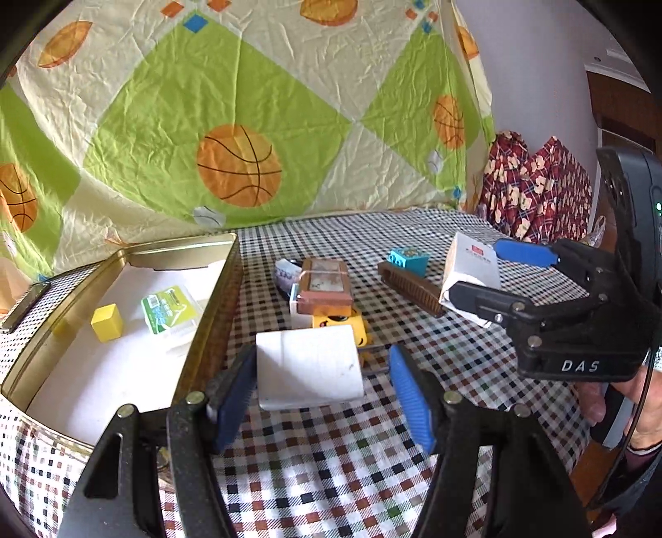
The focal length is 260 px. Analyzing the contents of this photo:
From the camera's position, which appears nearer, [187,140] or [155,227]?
[187,140]

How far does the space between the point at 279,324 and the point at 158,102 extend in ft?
1.355

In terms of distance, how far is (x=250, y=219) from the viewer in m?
0.465

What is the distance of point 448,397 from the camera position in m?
0.073

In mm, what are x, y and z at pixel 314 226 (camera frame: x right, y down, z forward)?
(-18, -112, 489)

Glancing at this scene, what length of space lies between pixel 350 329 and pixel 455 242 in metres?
0.118

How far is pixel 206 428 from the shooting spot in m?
0.063

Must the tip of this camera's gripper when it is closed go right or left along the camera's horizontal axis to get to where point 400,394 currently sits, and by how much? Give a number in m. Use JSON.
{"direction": "right", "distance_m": 0.033}

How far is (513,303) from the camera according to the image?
0.100m

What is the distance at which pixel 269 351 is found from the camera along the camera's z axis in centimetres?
11.0

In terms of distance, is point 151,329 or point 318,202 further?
point 318,202

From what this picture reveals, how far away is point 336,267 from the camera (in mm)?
228

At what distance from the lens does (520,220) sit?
66.0cm

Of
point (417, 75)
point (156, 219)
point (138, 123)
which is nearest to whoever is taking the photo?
point (138, 123)

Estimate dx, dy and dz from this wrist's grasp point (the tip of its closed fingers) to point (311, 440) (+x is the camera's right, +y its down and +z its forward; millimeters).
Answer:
(-7, 60, 1)

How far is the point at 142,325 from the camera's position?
208 millimetres

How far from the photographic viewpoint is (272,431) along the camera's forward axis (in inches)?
5.35

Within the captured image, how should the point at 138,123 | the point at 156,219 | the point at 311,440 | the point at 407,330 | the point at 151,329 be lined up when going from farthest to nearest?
the point at 156,219 → the point at 138,123 → the point at 407,330 → the point at 151,329 → the point at 311,440

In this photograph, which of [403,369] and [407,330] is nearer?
[403,369]

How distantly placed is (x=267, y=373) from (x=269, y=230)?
1.291 ft

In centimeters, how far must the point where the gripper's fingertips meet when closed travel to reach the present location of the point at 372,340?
9.3

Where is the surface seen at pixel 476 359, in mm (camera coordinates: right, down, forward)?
(133, 67, 184)

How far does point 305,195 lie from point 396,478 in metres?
0.470

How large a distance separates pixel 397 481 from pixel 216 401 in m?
0.111

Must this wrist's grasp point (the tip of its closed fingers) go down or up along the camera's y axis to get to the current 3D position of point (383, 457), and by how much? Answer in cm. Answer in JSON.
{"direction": "down", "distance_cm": 6.8}

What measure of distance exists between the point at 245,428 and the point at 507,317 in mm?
165

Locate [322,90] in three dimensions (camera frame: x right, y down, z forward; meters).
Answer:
(-0.003, -0.370, 0.382)
